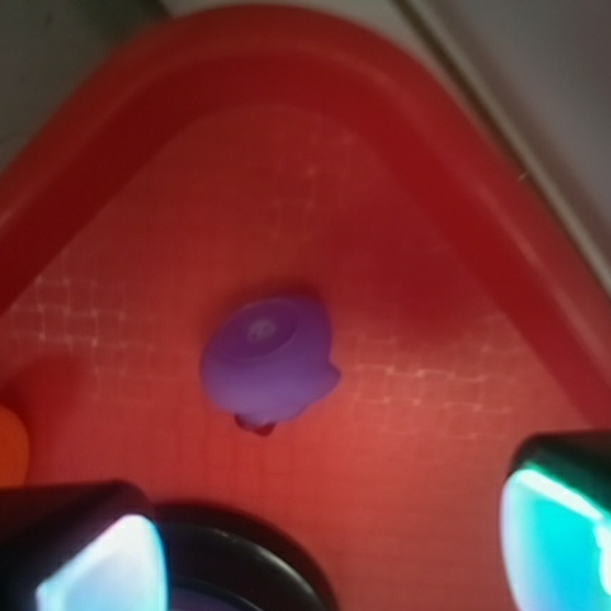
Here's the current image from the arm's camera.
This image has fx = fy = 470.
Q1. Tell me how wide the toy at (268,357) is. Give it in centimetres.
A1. about 3.1 cm

